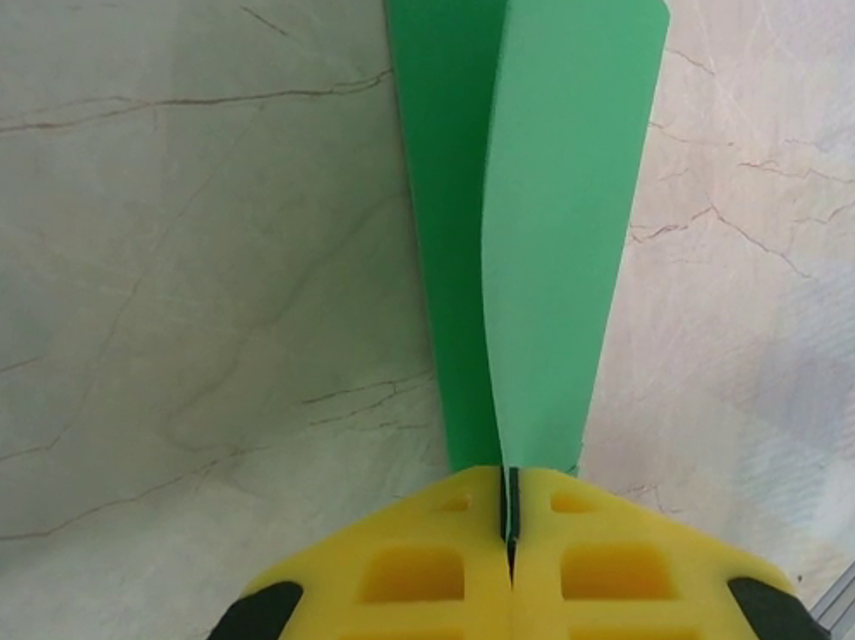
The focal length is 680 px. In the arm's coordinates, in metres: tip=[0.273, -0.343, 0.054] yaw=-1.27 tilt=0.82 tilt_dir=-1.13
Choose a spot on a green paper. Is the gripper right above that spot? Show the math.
Green paper: pixel (522, 214)
Going straight down, the gripper lands at: (362, 410)
Gap right in the image ≈ 0.028 m
Gap up in the image ≈ 0.031 m
Image right, in the arm's axes = (cos(yaw), sin(yaw)) = (cos(-1.27), sin(-1.27)) = (0.296, -0.955)
Image up, in the arm's axes = (-sin(yaw), cos(yaw)) = (0.955, 0.296)
Move = gap right × image right + gap up × image up = 0.028 × (0.296, -0.955) + 0.031 × (0.955, 0.296) = (0.038, -0.018) m
New position = tip + move = (0.273, -0.343) + (0.038, -0.018) = (0.311, -0.361) m
Distance to move = √(0.038² + (-0.018)²) = 0.042 m
Lined up (within 0.02 m)? 0.042 ≥ 0.02, so no
